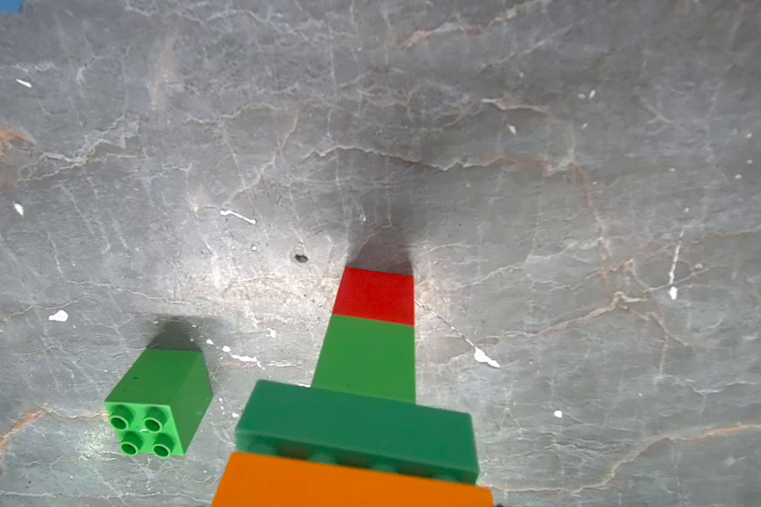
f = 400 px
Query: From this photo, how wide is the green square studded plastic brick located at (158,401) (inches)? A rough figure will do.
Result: 2 in
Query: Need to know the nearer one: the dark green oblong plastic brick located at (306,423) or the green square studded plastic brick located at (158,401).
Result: the dark green oblong plastic brick
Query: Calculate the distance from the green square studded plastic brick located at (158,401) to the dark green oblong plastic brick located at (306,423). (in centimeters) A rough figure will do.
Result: 11 cm
